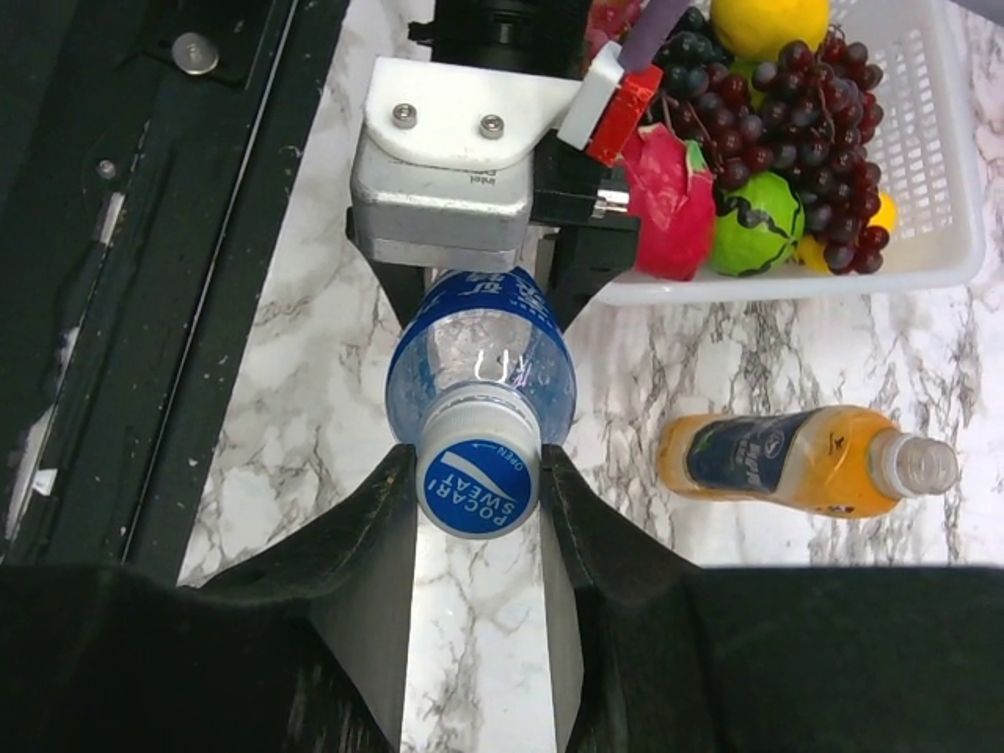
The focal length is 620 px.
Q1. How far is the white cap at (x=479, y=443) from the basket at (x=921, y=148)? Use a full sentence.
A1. The actual distance between the white cap at (x=479, y=443) and the basket at (x=921, y=148) is close to 53.4 centimetres.

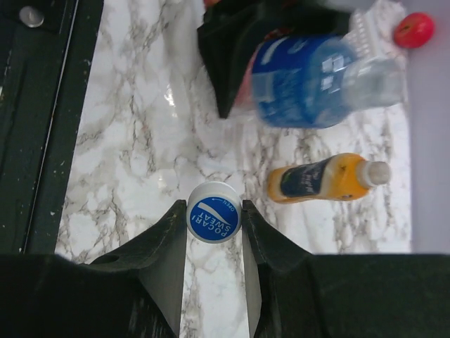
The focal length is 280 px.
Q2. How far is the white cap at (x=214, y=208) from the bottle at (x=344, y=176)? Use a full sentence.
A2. The actual distance between the white cap at (x=214, y=208) and the bottle at (x=344, y=176) is close to 25.0 centimetres.

